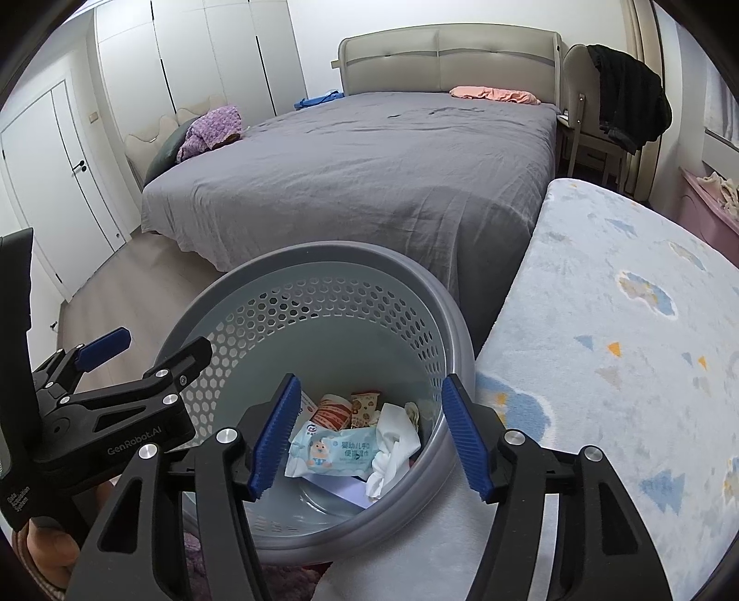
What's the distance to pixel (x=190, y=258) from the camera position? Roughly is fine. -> Close to 135 centimeters.
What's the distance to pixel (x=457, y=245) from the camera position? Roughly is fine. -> Close to 29 centimeters.
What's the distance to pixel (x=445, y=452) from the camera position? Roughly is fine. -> Close to 12 centimeters.
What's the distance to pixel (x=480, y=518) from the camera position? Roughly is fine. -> Close to 11 centimeters.
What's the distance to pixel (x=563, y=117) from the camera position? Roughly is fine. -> Close to 98 centimeters.
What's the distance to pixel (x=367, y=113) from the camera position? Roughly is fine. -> Close to 91 centimeters.
